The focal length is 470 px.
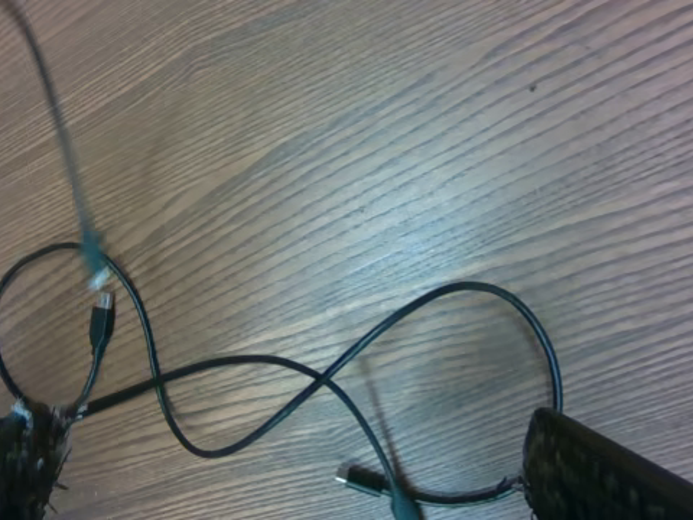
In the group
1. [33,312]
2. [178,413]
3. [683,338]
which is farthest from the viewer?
[33,312]

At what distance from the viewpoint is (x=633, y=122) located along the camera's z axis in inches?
11.52

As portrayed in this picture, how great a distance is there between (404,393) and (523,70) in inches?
8.56

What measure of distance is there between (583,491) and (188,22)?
38.4 cm

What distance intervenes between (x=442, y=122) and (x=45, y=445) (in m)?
0.286

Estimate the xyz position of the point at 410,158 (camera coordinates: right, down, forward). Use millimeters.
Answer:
(41, -67, 314)

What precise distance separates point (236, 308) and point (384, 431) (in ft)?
0.423

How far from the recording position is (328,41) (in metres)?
0.329

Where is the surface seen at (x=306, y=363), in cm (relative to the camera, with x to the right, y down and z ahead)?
(-2.7, 7.0, 31.5)

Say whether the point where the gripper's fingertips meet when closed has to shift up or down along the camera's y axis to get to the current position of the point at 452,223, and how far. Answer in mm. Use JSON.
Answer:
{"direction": "up", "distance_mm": 58}

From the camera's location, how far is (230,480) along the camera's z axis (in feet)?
1.043

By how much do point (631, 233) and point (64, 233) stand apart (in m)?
0.398

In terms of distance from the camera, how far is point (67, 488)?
1.112 feet

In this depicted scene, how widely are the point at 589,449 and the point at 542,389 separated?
0.228 m

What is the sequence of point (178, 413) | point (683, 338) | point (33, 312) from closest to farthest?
1. point (683, 338)
2. point (178, 413)
3. point (33, 312)

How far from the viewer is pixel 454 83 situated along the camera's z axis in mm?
312

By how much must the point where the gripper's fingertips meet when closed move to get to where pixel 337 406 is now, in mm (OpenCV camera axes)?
(3, 62, 215)

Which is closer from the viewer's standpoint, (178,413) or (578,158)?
(578,158)

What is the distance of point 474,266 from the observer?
30.2 centimetres

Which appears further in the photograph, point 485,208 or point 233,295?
point 233,295

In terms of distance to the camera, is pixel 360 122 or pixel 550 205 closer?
pixel 550 205

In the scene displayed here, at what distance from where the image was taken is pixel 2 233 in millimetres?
367

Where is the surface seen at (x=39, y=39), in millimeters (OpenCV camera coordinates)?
(-264, -190, 375)

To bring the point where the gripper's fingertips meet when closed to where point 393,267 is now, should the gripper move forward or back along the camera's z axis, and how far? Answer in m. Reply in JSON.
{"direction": "forward", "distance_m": 0.216}

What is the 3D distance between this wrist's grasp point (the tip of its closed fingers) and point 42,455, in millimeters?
48

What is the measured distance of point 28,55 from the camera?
14.80 inches

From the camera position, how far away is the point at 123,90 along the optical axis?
1.169ft
